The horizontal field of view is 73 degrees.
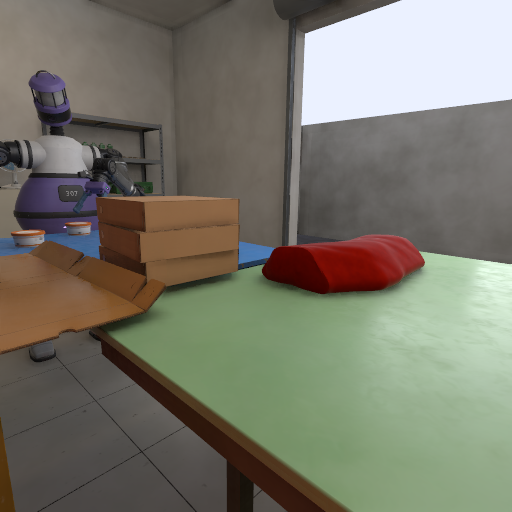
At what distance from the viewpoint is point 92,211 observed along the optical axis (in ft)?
5.79

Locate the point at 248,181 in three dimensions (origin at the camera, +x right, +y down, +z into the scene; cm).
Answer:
(-7.4, -73.7, 341.2)

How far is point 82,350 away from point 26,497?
0.96 meters

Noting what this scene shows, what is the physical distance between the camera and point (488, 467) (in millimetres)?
302

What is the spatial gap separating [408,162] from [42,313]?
16.932 ft

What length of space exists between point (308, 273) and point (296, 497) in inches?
18.82

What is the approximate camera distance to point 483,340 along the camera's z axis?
1.800ft

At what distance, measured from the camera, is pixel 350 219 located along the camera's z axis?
561.2cm

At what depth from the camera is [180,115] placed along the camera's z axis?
13.236 feet

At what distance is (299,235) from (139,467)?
533.9cm

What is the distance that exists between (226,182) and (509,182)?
3.35 meters

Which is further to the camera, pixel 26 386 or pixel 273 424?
pixel 26 386

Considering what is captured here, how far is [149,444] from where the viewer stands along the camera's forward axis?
49.18 inches

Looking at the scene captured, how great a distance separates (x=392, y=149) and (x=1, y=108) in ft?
15.20

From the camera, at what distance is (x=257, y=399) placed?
0.39 meters

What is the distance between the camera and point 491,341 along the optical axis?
0.55 meters

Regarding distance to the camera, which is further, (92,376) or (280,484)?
(92,376)

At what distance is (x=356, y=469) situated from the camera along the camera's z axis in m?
0.30

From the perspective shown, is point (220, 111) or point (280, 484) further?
point (220, 111)

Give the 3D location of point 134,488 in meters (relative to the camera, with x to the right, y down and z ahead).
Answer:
(-0.377, 0.721, 1.070)

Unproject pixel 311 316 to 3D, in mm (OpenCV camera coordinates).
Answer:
(102, 112, 636)

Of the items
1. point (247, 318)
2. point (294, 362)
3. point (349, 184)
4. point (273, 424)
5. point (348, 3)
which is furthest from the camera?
point (349, 184)

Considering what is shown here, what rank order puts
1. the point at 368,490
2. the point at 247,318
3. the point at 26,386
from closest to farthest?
1. the point at 368,490
2. the point at 247,318
3. the point at 26,386
